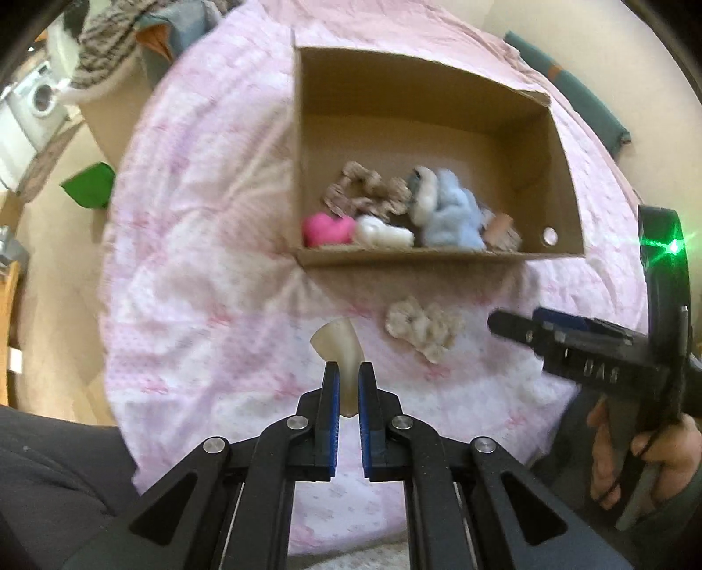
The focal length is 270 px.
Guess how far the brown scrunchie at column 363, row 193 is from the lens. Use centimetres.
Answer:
About 26.0 cm.
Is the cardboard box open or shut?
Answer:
Open
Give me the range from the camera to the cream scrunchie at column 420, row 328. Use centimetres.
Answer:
About 21.6 cm.
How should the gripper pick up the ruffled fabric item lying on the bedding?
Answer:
Pinch a fold of its fabric gently
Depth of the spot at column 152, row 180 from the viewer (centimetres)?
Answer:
About 23.0 cm.
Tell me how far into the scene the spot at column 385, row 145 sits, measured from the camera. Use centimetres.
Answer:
About 26.4 cm.
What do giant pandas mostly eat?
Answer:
Giant pandas mostly eat bamboo.
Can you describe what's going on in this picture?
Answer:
A gripper holds a small beige item above pink patterned bedding, near a cardboard box with soft, colourful fabric items inside.
